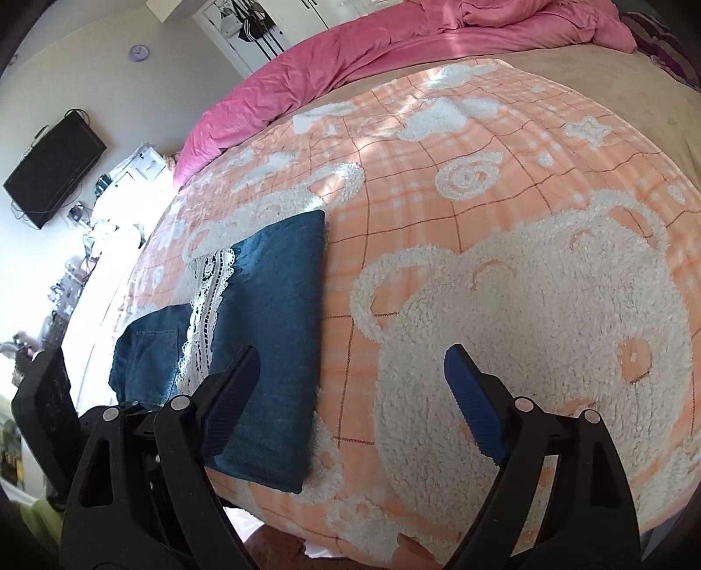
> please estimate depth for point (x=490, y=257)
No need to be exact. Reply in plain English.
Estimated at 16 centimetres.
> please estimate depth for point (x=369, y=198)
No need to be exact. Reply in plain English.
Estimated at 26 centimetres.
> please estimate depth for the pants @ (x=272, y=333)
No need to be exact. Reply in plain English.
Estimated at 19 centimetres.
